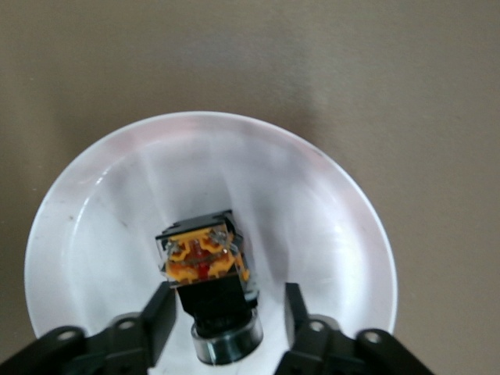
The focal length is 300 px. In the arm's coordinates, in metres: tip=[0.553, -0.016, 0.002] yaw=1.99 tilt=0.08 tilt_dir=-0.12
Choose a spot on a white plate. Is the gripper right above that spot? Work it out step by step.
White plate: pixel (169, 168)
Where the gripper would land: (232, 298)
Error right in the picture ≈ -0.030 m
Error up in the picture ≈ 0.071 m
Picture right, in the arm's axes = (cos(yaw), sin(yaw)) = (cos(1.99), sin(1.99)) = (-0.407, 0.913)
Picture up, in the arm's axes = (-sin(yaw), cos(yaw)) = (-0.913, -0.407)
Move = error right * picture right + error up * picture up = -0.030 * (-0.407, 0.913) + 0.071 * (-0.913, -0.407) = (-0.053, -0.056) m
Goal = tip + move = (0.553, -0.016) + (-0.053, -0.056) = (0.500, -0.072) m
Length of the move = sqrt((-0.053)^2 + (-0.056)^2) = 0.077 m
Lined up (within 0.02 m)? 0.077 >= 0.02, so no
